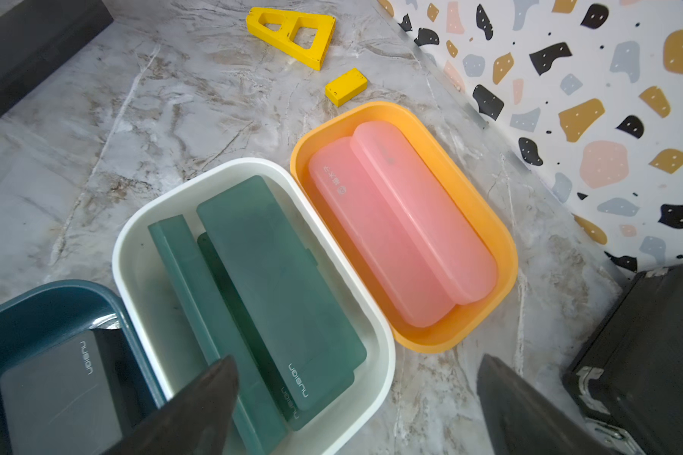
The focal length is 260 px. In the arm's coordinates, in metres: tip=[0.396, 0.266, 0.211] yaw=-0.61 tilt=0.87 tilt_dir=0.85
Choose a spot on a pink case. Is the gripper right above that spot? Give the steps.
Pink case: pixel (418, 243)
Where the gripper would land: (338, 353)
Offset right in the picture ≈ 0.076 m
Offset up in the picture ≈ 0.095 m
Picture right, in the arm's axes = (cos(yaw), sin(yaw)) = (cos(-0.61), sin(-0.61)) = (0.820, -0.573)
Picture up, in the arm's axes = (-sin(yaw), cos(yaw)) = (0.573, 0.820)
Move = offset right * picture right + offset up * picture up = 0.076 * (0.820, -0.573) + 0.095 * (0.573, 0.820) = (0.117, 0.034) m
Goal = tip + move = (0.396, 0.266) + (0.117, 0.034) = (0.513, 0.300) m
Length of the move = sqrt(0.117^2 + 0.034^2) = 0.122 m
Lined up (within 0.02 m)? 0.122 >= 0.02, so no
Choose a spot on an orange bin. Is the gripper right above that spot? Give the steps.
Orange bin: pixel (431, 340)
Where the gripper would land: (338, 353)
Offset right in the picture ≈ 0.084 m
Offset up in the picture ≈ 0.011 m
Picture right, in the arm's axes = (cos(yaw), sin(yaw)) = (cos(-0.61), sin(-0.61)) = (0.820, -0.573)
Picture up, in the arm's axes = (-sin(yaw), cos(yaw)) = (0.573, 0.820)
Move = offset right * picture right + offset up * picture up = 0.084 * (0.820, -0.573) + 0.011 * (0.573, 0.820) = (0.075, -0.039) m
Goal = tip + move = (0.396, 0.266) + (0.075, -0.039) = (0.471, 0.227) m
Length of the move = sqrt(0.075^2 + (-0.039)^2) = 0.085 m
Lined up (within 0.02 m)? 0.085 >= 0.02, so no
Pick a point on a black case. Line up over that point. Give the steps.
Black case: pixel (646, 378)
Where the gripper would land: (338, 353)
Offset right in the picture ≈ 0.291 m
Offset up in the picture ≈ -0.017 m
Picture right, in the arm's axes = (cos(yaw), sin(yaw)) = (cos(-0.61), sin(-0.61)) = (0.820, -0.573)
Picture up, in the arm's axes = (-sin(yaw), cos(yaw)) = (0.573, 0.820)
Move = offset right * picture right + offset up * picture up = 0.291 * (0.820, -0.573) + (-0.017) * (0.573, 0.820) = (0.229, -0.181) m
Goal = tip + move = (0.396, 0.266) + (0.229, -0.181) = (0.625, 0.085) m
Length of the move = sqrt(0.229^2 + (-0.181)^2) = 0.292 m
Lined up before moving (within 0.02 m)? 0.292 >= 0.02, so no
